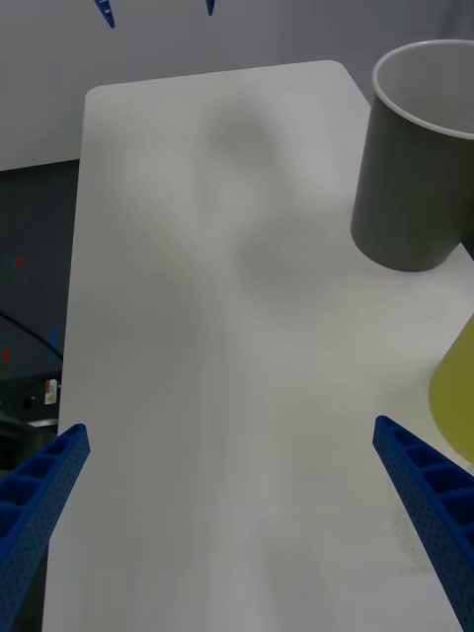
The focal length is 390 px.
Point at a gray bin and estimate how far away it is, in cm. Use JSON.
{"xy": [409, 169], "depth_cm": 42.9}
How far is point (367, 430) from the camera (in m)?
0.448
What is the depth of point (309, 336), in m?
0.518
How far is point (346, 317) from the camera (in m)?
0.532
